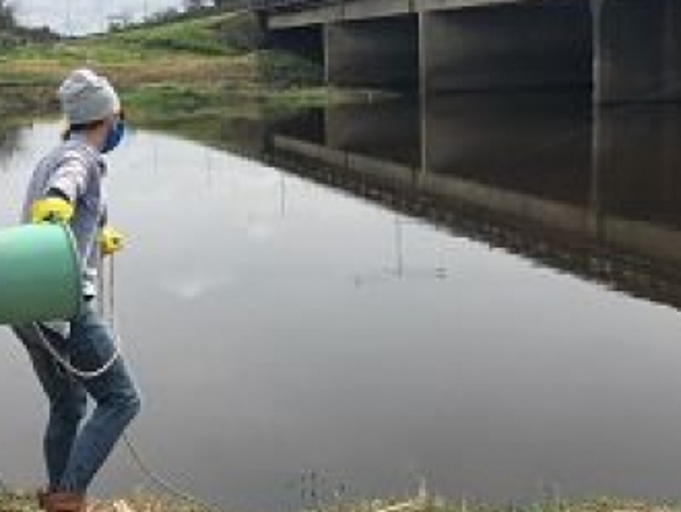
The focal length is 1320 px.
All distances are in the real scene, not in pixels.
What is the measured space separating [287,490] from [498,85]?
46840 mm

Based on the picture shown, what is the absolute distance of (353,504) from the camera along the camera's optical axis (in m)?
7.46

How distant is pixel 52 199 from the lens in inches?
207

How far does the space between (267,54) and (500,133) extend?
36.5m

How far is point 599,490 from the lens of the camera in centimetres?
799

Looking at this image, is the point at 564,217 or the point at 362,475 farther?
the point at 564,217

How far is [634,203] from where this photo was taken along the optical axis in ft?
66.1

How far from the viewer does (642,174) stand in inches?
925

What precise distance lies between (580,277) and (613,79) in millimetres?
26308

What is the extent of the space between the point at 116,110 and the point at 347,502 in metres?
3.09

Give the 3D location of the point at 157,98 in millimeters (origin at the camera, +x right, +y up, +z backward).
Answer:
(-7984, 6907, -57490)

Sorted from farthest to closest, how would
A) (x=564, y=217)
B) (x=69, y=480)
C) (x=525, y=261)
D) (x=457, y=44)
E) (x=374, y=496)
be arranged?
(x=457, y=44)
(x=564, y=217)
(x=525, y=261)
(x=374, y=496)
(x=69, y=480)

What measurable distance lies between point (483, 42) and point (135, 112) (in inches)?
563

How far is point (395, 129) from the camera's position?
38181 millimetres

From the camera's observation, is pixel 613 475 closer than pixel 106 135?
No

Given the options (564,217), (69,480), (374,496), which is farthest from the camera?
(564,217)

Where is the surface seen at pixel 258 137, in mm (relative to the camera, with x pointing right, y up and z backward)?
(-2341, 3411, -37763)

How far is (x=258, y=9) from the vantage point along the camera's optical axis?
73.2m

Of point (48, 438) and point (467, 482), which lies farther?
point (467, 482)

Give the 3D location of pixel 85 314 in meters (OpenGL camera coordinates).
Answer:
(-1.07, -0.25, -5.53)

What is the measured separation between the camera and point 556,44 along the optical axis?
53662 mm

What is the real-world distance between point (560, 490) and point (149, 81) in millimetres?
57008

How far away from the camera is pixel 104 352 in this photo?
18.4 feet
